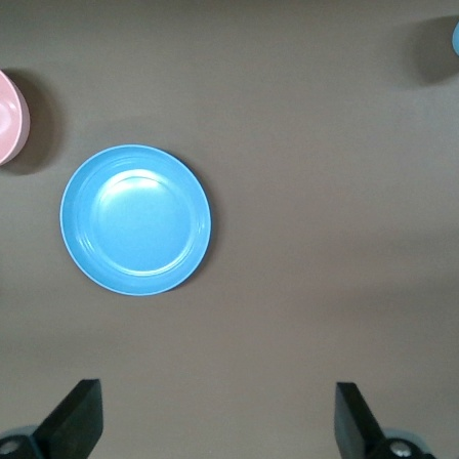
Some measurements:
The move that takes the tool tip to the blue plate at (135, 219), in its own frame, is 13.8 cm left, 5.4 cm up and 38.2 cm forward.
